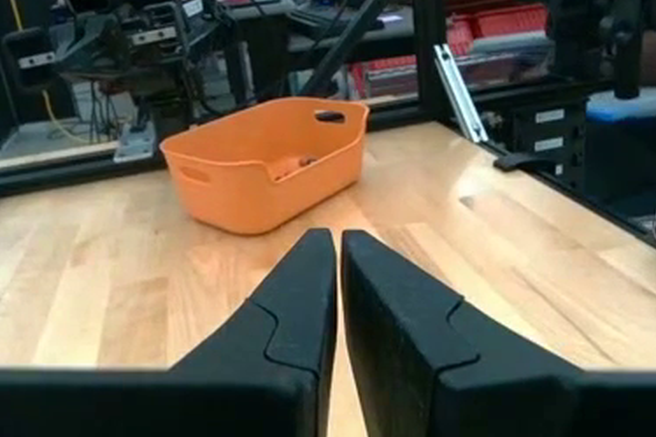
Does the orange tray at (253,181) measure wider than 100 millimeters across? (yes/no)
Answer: yes
